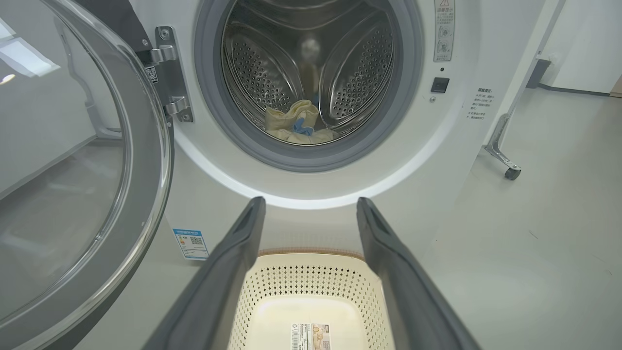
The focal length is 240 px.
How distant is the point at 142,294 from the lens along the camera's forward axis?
1.797ft

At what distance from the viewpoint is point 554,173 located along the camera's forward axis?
3.491ft

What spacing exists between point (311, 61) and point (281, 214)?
1.345 feet

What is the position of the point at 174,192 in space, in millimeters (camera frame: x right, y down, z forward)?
(-271, 46, 468)

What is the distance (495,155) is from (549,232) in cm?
43.5

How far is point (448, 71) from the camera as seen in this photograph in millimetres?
334

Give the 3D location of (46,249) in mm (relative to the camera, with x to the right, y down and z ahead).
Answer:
(-242, 73, 203)

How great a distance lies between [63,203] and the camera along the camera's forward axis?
8.55 inches

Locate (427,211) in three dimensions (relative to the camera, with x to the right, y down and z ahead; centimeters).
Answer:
(23.1, 8.3, 46.5)

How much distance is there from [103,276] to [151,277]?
46.3 cm

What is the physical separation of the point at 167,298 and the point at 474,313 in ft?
2.331

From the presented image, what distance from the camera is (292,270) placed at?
1.686 feet

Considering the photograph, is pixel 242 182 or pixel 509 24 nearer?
pixel 509 24

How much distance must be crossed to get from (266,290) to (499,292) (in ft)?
1.890

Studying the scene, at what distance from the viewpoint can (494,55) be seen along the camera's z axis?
306mm

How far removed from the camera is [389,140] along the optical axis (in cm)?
40.4

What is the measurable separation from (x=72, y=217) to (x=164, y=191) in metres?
0.090

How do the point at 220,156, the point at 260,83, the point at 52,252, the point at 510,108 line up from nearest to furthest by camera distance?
1. the point at 52,252
2. the point at 220,156
3. the point at 260,83
4. the point at 510,108

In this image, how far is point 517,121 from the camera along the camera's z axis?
1.628 m

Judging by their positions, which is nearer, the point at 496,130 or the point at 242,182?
the point at 242,182

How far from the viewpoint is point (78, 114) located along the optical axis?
217mm

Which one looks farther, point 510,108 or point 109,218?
point 510,108

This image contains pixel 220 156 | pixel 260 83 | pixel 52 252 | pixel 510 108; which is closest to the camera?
pixel 52 252
